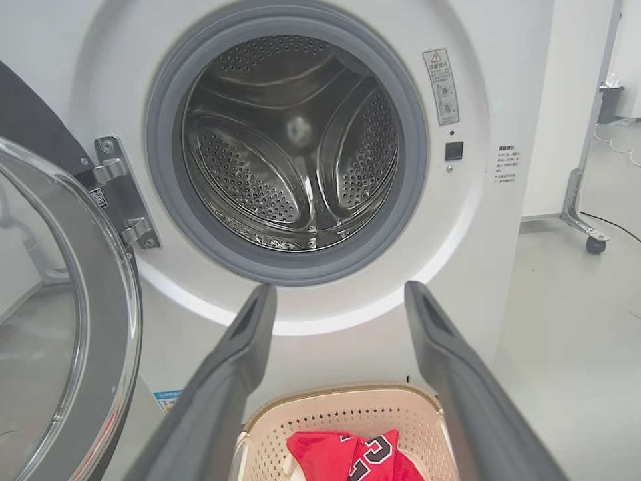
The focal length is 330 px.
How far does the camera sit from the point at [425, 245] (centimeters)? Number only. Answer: 43.8
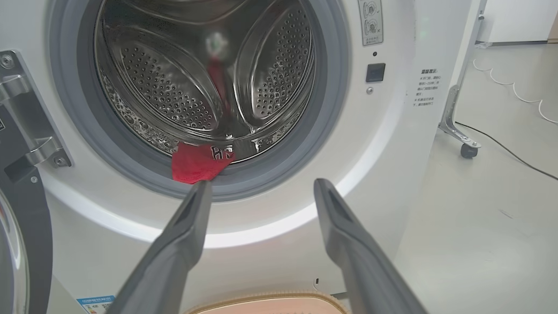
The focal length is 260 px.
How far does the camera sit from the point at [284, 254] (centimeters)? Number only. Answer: 44.8
